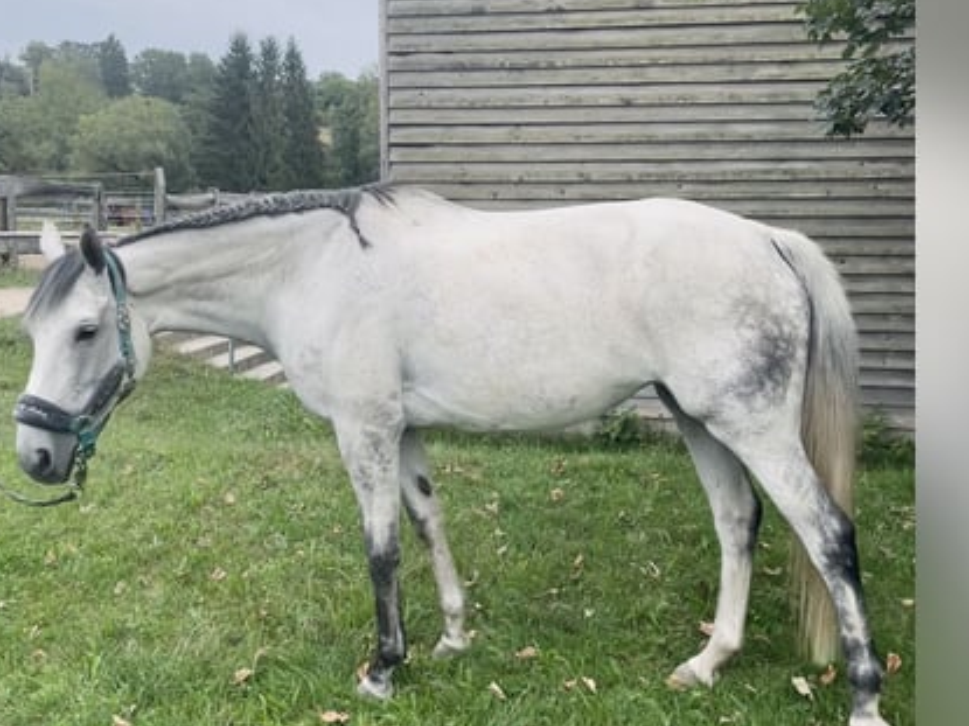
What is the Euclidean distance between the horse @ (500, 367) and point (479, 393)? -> Approximately 11 cm.
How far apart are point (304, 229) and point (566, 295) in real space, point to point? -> Approximately 83 cm.
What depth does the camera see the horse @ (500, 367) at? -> Approximately 302 cm.
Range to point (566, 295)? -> Approximately 298 cm.
